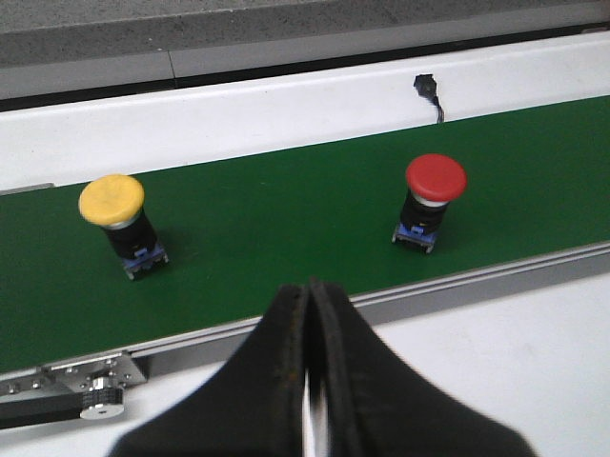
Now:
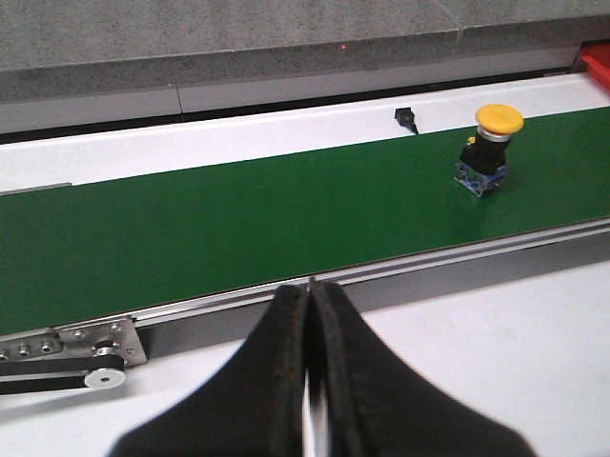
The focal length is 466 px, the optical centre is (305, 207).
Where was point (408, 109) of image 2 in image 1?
[429, 76]
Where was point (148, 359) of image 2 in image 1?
[147, 379]
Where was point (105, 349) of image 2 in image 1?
[101, 381]
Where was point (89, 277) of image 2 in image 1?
[77, 303]
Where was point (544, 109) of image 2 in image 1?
[580, 75]
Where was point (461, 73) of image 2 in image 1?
[490, 30]
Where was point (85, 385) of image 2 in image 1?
[81, 417]
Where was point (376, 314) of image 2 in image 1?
[388, 328]
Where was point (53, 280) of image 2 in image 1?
[39, 307]
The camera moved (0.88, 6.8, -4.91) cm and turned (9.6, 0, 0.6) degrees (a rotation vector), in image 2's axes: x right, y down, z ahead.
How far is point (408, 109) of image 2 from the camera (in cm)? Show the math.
Same point in image 1: (429, 76)
Lens distortion: small
Corrected for the turn = (429, 76) rotated by (-9.6, 0, -0.6) degrees = (424, 156)
Shift in y = 156 - 109 = 47 px
Pixels from centre = 156 - 207 = -51 px
Depth = (focal length * move down - pixels from centre * move ahead) / shift = (466 * 6.8 - (-51) * (-4.91)) / 47 = (3168.8 - 250.41) / 47 = 2918.39 / 47 = 62.1 cm
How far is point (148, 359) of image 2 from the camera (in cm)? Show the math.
Same point in image 1: (147, 379)
Lens distortion: small
Corrected for the turn = (147, 379) rotated by (-9.6, 0, -0.6) degrees = (136, 476)
Shift in y = 476 - 359 = 117 px
Pixels from centre = 476 - 207 = 269 px
Depth = (focal length * move down - pixels from centre * move ahead) / shift = (466 * 6.8 - 269 * (-4.91)) / 117 = (3168.8 - (-1320.79)) / 117 = 4489.59 / 117 = 38.4 cm
